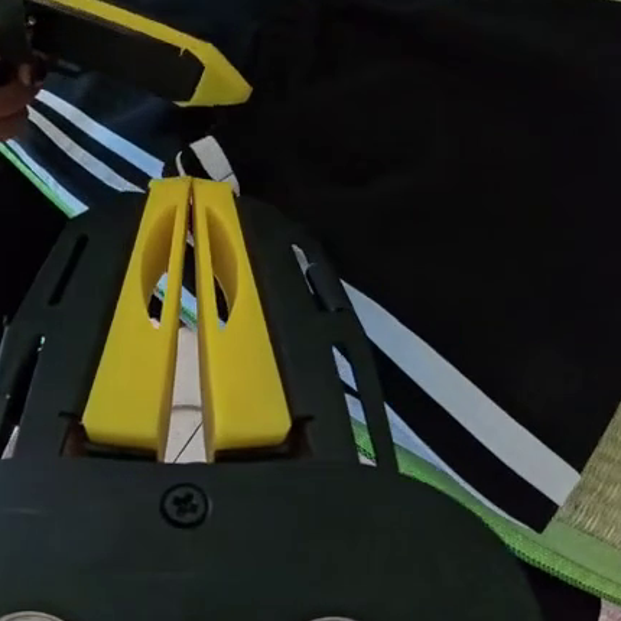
Point (433,110) lies at roughly 22.7 cm from the camera.
The estimated depth of point (153,478) from the camera is 5.4 cm.
Of point (363,70) and point (231,12), the one farther from the camera is point (231,12).
